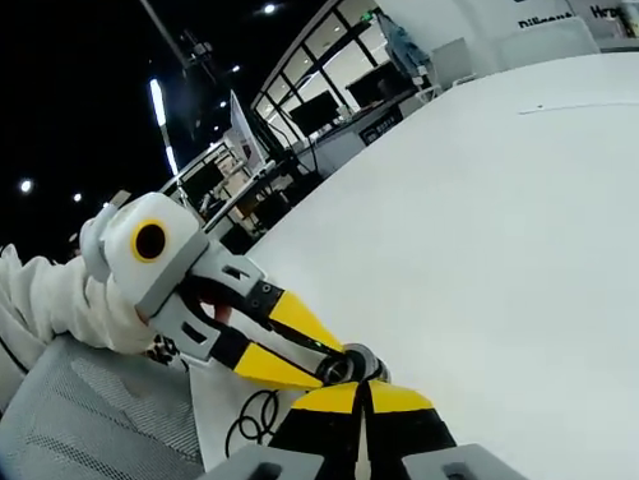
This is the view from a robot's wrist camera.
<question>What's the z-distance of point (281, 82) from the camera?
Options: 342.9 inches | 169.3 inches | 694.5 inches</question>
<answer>169.3 inches</answer>
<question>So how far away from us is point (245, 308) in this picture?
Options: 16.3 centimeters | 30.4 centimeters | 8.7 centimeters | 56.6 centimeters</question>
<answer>16.3 centimeters</answer>
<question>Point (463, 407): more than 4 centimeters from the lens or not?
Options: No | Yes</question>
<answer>Yes</answer>
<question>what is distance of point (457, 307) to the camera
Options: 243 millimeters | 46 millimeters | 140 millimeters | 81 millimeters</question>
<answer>140 millimeters</answer>
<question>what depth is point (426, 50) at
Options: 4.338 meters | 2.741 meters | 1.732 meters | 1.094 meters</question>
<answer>1.732 meters</answer>
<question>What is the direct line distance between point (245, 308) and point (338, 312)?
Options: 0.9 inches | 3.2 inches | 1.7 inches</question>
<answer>3.2 inches</answer>
